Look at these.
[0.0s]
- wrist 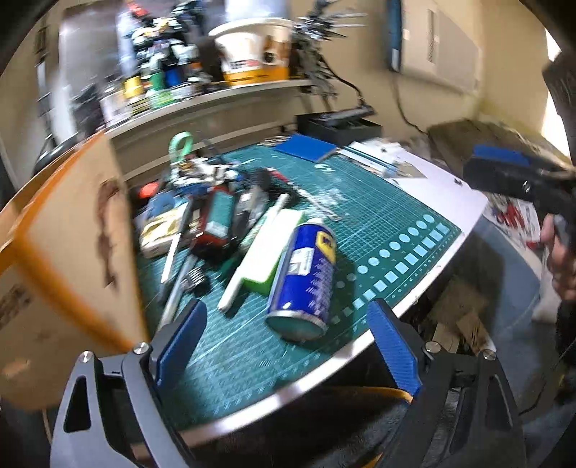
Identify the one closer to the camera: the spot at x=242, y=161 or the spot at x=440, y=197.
the spot at x=440, y=197
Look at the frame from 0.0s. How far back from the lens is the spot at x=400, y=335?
0.075 m
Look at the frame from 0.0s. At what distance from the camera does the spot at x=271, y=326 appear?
0.152 m
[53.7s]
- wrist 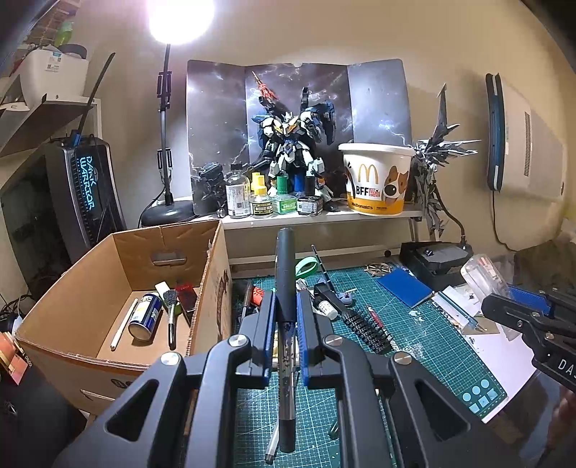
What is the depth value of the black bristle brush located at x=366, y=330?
0.320 m
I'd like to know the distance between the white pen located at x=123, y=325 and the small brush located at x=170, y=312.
0.120 m
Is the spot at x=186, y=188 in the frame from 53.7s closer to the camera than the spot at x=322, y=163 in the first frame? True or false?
false
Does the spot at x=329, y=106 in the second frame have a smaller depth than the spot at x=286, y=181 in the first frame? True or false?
false
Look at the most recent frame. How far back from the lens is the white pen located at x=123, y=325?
0.321 m
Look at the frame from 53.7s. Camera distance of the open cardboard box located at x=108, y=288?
0.334 m
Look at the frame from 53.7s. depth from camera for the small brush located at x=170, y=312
0.339 m
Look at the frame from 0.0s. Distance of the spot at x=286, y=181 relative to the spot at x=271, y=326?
0.239 m
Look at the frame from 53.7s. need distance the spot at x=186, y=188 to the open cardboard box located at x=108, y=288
0.335 m
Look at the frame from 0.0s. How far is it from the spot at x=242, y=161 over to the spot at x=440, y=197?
0.366 m
